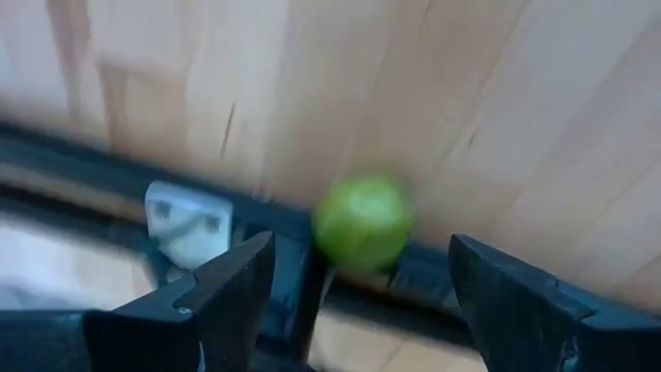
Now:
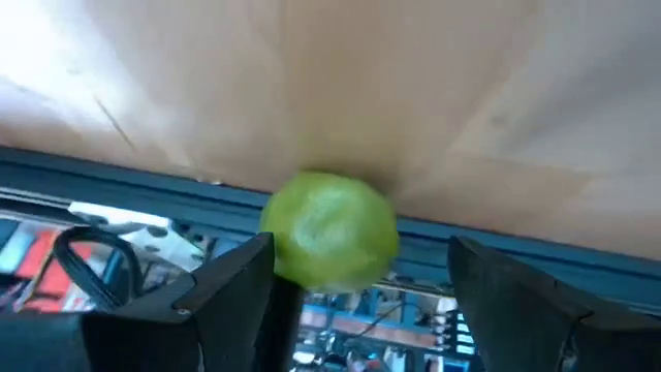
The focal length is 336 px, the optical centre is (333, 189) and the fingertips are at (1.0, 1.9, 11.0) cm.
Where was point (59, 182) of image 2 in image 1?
[143, 176]
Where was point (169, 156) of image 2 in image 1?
[247, 166]
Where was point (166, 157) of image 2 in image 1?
[243, 167]
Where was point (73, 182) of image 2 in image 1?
[157, 177]
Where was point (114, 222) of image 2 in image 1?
[177, 214]
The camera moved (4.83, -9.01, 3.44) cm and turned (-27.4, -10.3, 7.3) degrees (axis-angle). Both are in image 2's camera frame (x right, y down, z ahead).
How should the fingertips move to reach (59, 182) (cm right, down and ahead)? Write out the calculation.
Same point in image 1: (143, 176)
Lens distortion: small
Corrected for the turn = (143, 176) rotated by (27.4, 10.3, -7.3) degrees = (189, 31)
Disparity in y = 31 - 182 = -151 px
Pixels from centre = 31 - 189 = -158 px
Depth = (focal length · move down - pixels from centre · move ahead) / disparity = (336 · (-9.01) - (-158) · 3.44) / (-151) = (-3027.36 - (-543.52)) / (-151) = -2483.84 / (-151) = 16.4 cm
Right of the camera ≈ -13.6 cm
Down from the camera ≈ -0.3 cm
From the fingertips = (right, down, depth) - fingertips = (-13.6, -0.3, 16.4) - (1.0, 1.9, 11.0) = (-14.6, -2.2, 5.4) cm
Between the fingers? no
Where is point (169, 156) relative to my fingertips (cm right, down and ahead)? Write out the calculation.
Same point in image 1: (247, 166)
Lens distortion: small
Corrected for the turn = (247, 166) rotated by (27.4, 10.3, -7.3) degrees = (288, -2)
Disparity in y = -2 - 156 = -158 px
Pixels from centre = -2 - 189 = -191 px
Depth = (focal length · move down - pixels from centre · move ahead) / disparity = (336 · (-9.01) - (-191) · 3.44) / (-158) = (-3027.36 - (-657.04)) / (-158) = -2370.32 / (-158) = 15.0 cm
Right of the camera = (x - centre x) · depth / focal length = (169 - 333) · 15.0 / 336 = -7.3 cm
Down from the camera = (y - centre y) · depth / focal length = (156 - 189) · 15.0 / 336 = -1.5 cm
From the fingertips = (right, down, depth) - fingertips = (-7.3, -1.5, 15.0) - (1.0, 1.9, 11.0) = (-8.3, -3.4, 4.0) cm
Between the fingers? no
